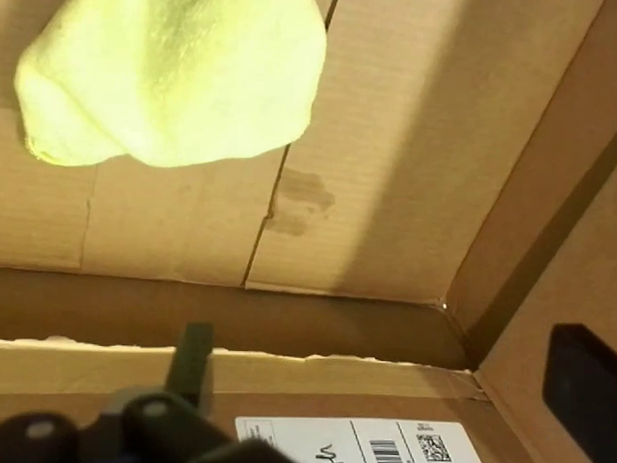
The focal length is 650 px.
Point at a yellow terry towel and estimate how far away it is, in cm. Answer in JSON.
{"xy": [168, 72], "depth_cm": 32.4}
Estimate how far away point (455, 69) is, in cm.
44.3
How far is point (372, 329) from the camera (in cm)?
54.6
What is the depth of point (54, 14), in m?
0.32
